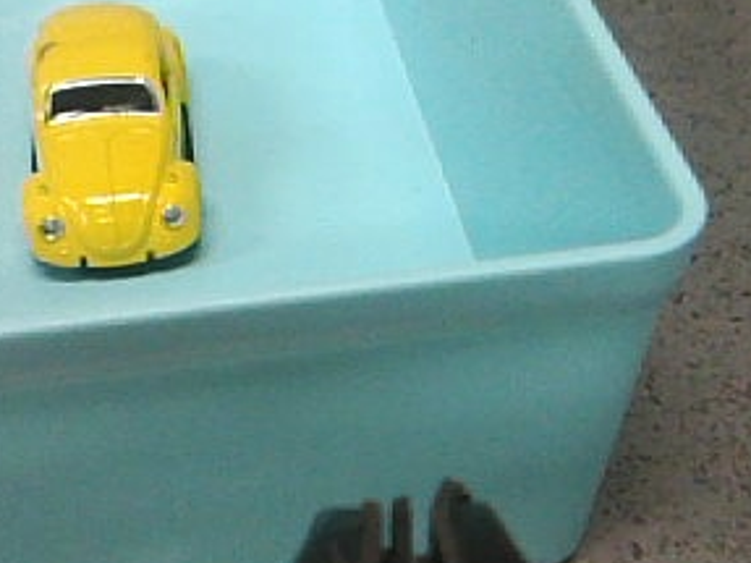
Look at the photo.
Query: Find the depth of the yellow beetle at <108, 132>. Round it.
Result: approx. 0.34 m
Query: Width of the yellow beetle at <108, 132> please. Round it.
Result: approx. 0.04 m
Query: Along the viewing direction, how far away is the open blue box at <90, 433>? Round it.
Result: approx. 0.21 m
